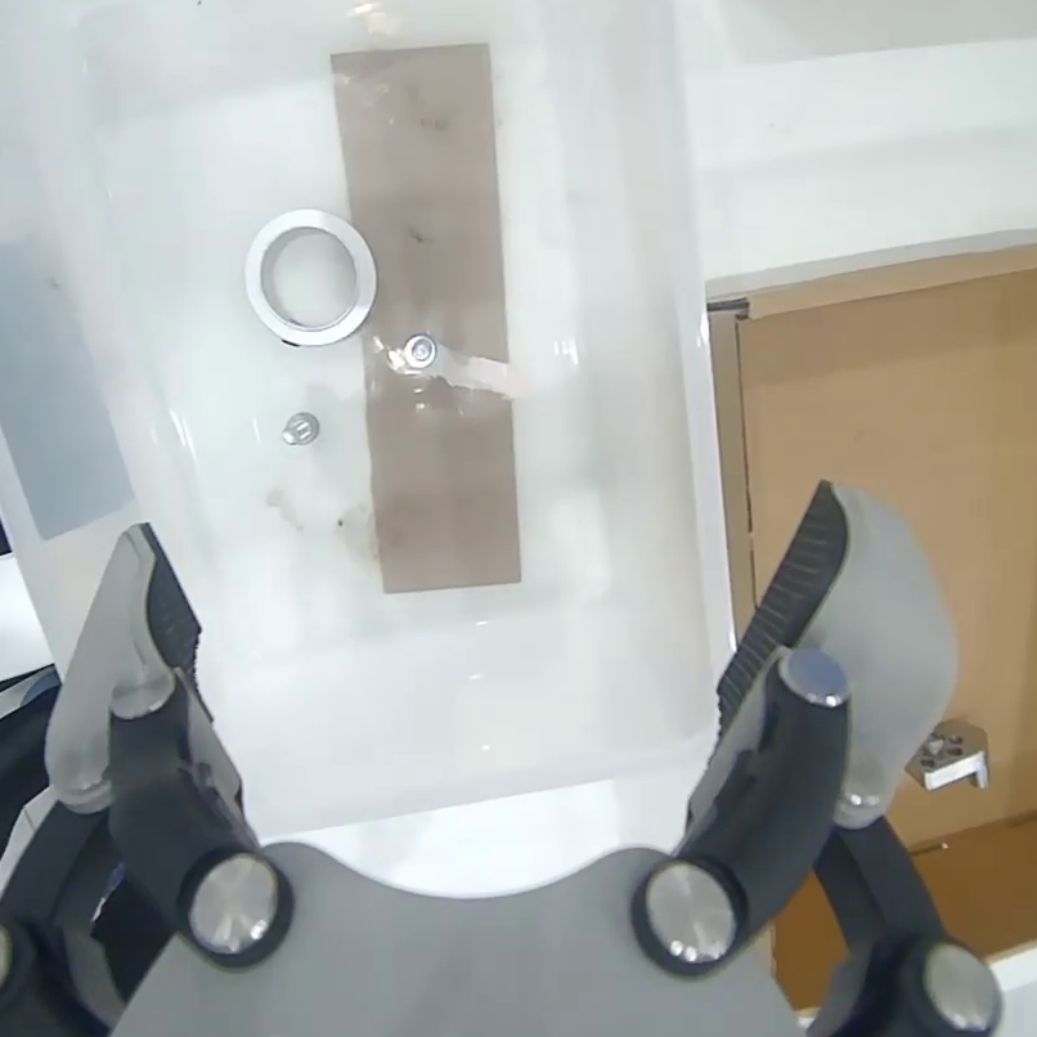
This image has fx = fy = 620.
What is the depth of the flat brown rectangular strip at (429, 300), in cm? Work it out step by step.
Real size ≈ 21.5 cm
Opposite edges: (410, 51), (451, 587)
Apparent size = √((451 - 410)² + (587 - 51)²) = 538 px
Distance from the camera = focal length · real size / apparent size = 620 · 21.5 / 538 = 24.8 cm
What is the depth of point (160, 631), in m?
0.10
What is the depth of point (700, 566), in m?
0.18
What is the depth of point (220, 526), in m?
0.27
